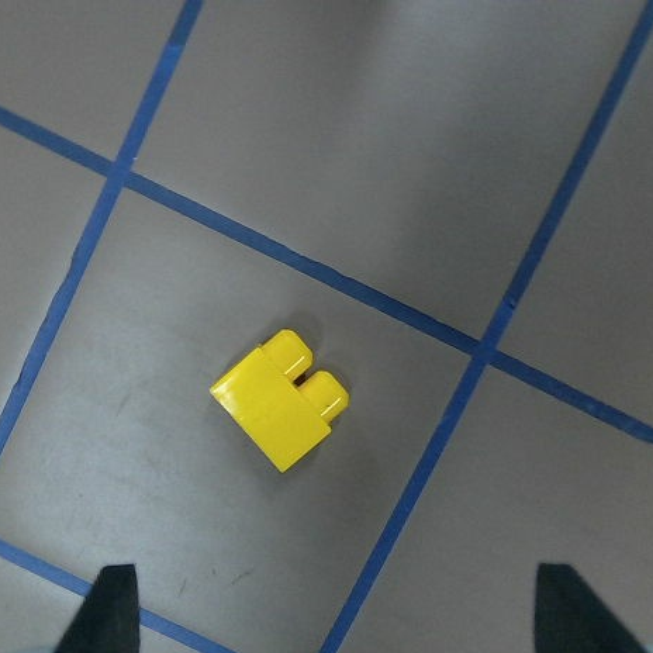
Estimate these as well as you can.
Aligning the TCP with the yellow block requires a shift to the left.
Moving straight along its axis, the tool tip reaches the level of the yellow block after 0.204 m.
